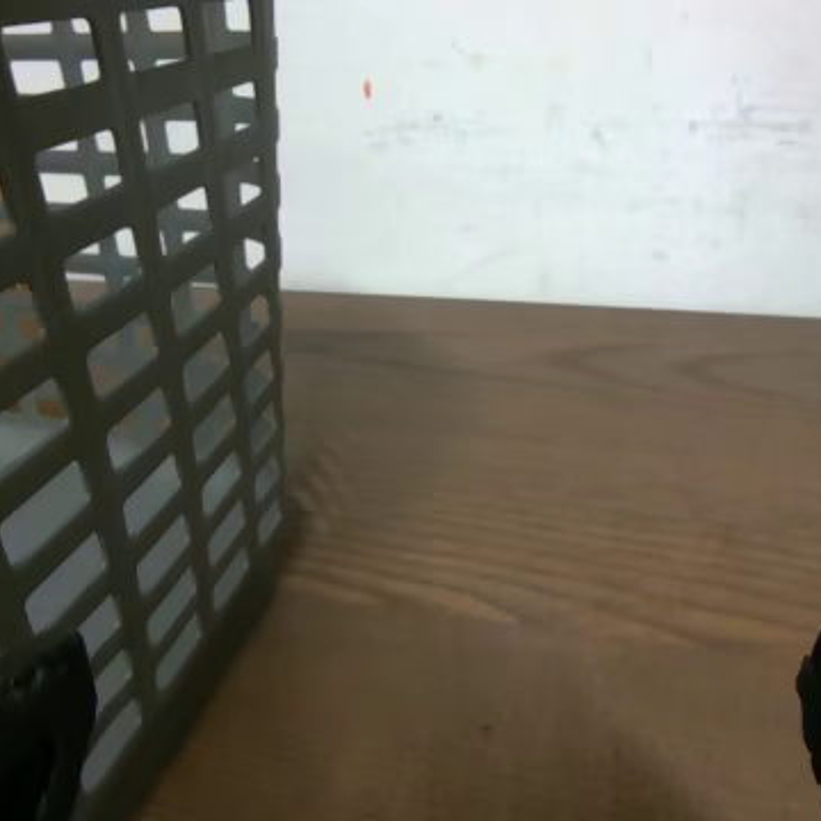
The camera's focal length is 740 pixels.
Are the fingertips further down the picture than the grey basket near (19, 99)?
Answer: Yep
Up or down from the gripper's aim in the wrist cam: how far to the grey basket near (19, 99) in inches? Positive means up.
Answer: 2.5
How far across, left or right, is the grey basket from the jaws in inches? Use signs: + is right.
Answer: -3.1
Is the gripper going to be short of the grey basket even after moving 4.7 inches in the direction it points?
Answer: Nope
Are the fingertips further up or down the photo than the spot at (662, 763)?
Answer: Up
